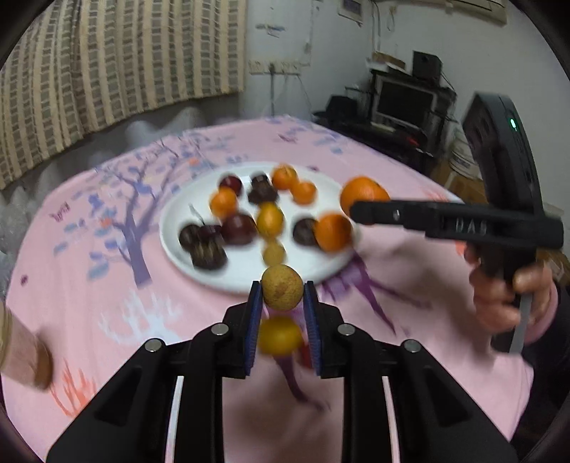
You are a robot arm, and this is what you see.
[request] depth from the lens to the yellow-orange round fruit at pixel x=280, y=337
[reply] Approx. 154 mm
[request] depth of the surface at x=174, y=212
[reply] Approx. 272 mm
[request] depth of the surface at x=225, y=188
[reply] Approx. 312 mm
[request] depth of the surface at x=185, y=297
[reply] Approx. 206 mm
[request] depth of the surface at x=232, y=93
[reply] Approx. 974 mm
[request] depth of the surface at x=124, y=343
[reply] Approx. 157 mm
